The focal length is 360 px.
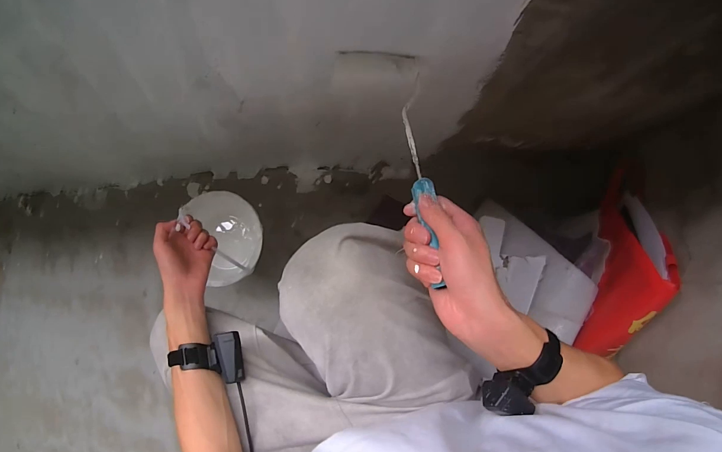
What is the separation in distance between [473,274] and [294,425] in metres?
0.340

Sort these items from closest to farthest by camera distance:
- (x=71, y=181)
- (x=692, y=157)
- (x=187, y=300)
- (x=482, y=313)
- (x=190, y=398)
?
(x=482, y=313), (x=190, y=398), (x=187, y=300), (x=692, y=157), (x=71, y=181)

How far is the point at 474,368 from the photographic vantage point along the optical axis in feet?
1.660

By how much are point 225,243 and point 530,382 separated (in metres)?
0.665

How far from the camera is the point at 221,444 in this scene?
0.378 m

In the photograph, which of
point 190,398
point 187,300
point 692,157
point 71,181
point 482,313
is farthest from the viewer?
point 71,181

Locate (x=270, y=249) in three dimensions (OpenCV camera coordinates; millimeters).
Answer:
(-238, 61, 935)

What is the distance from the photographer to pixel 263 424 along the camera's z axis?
17.73 inches

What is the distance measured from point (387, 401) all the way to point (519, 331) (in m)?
0.225

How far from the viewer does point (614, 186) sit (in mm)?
780

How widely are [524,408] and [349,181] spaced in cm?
70.9

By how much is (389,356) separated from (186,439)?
0.287 metres

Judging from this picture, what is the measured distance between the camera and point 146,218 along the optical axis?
34.31 inches

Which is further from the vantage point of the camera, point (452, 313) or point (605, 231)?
point (605, 231)

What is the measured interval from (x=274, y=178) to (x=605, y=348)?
97.3 centimetres

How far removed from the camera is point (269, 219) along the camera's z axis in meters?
0.920

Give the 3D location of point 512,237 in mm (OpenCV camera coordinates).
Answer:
(364, 28, 822)

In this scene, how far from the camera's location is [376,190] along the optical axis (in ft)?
3.040

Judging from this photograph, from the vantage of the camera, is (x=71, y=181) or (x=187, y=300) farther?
(x=71, y=181)

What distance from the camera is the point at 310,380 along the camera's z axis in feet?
1.811

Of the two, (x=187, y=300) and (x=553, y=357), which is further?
(x=187, y=300)

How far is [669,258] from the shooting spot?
1.945ft

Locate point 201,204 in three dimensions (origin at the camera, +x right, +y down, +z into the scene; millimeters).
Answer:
(-311, -42, 659)
